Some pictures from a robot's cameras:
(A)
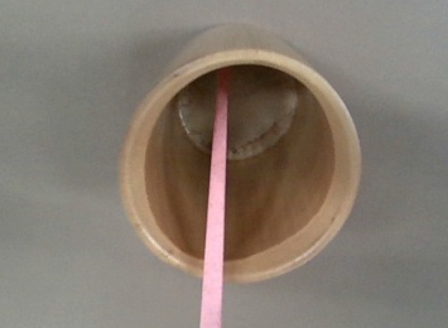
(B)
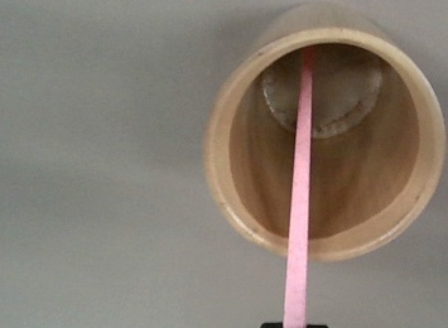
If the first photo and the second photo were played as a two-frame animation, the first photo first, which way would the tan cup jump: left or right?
right
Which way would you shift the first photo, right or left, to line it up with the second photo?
right
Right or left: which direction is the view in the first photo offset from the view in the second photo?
right
